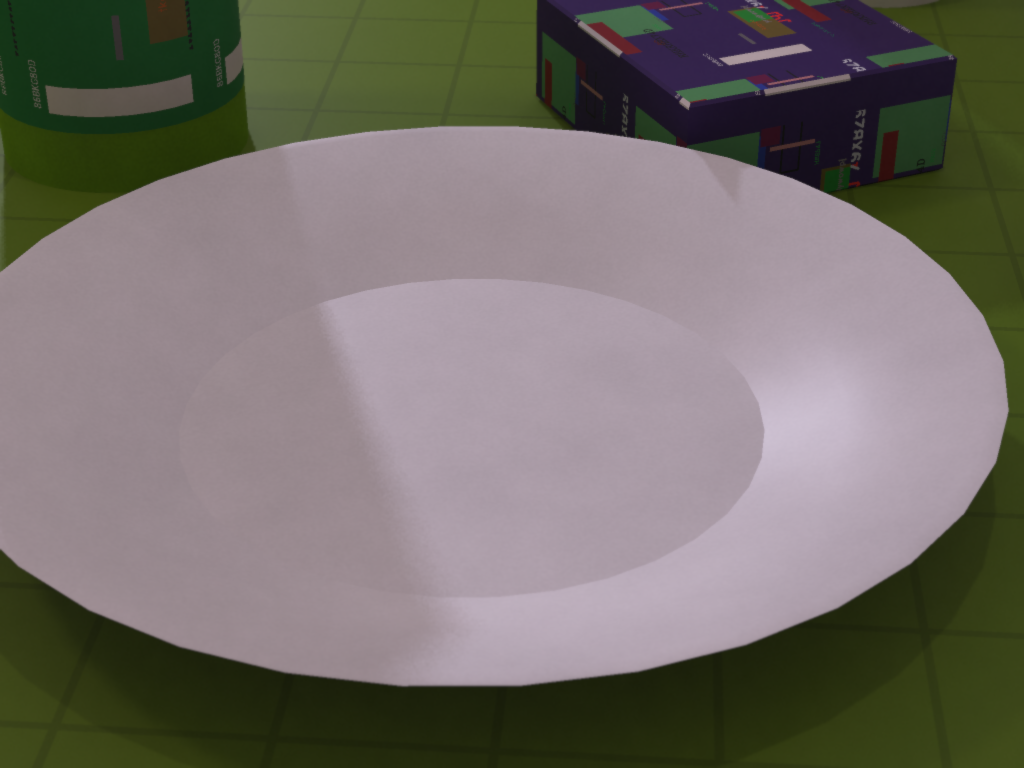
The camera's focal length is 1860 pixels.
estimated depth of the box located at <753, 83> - 42cm
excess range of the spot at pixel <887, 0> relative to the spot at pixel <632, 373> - 18cm
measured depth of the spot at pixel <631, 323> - 38cm
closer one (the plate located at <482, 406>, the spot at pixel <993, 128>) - the plate located at <482, 406>
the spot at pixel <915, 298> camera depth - 36cm
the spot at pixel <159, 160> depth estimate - 44cm
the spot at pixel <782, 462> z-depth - 33cm
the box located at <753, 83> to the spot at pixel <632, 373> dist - 9cm
